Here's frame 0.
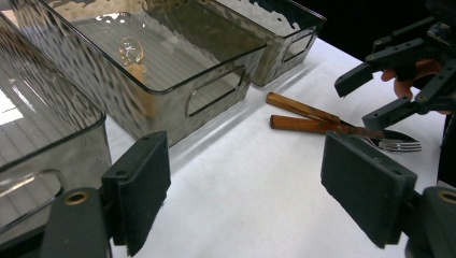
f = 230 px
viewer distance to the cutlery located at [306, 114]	30.2 centimetres
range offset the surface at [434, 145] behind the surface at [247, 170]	10.5 centimetres
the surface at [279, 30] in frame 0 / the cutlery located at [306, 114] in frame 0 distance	20.0 centimetres
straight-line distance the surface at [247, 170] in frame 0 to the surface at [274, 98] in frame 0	11.7 centimetres
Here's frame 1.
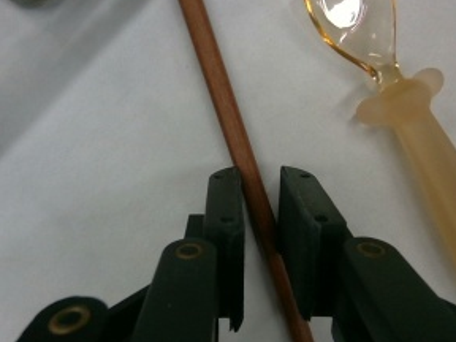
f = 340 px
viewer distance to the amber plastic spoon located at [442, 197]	10.1 centimetres
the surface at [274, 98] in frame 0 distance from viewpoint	30.3 centimetres
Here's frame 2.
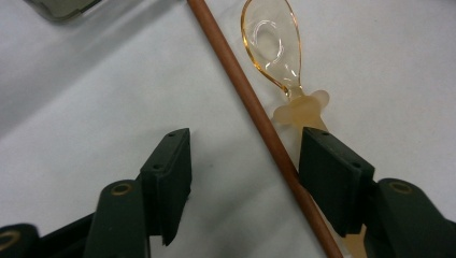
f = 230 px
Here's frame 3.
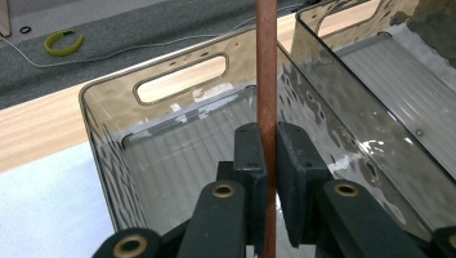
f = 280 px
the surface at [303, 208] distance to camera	7.3 centimetres
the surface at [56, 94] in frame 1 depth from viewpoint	11.2 centimetres
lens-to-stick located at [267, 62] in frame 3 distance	9.3 centimetres
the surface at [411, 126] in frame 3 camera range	26.5 centimetres
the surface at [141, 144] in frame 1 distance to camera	11.2 centimetres
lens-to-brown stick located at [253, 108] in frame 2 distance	11.4 centimetres
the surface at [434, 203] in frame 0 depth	6.0 centimetres
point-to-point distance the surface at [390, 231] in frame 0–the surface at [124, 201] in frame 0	8.0 centimetres
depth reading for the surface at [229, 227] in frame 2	10.7 centimetres
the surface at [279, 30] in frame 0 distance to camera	42.1 centimetres
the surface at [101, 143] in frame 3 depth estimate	20.0 centimetres
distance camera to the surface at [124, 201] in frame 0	6.5 centimetres
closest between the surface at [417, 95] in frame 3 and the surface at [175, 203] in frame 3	the surface at [175, 203] in frame 3
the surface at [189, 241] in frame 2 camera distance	10.4 centimetres
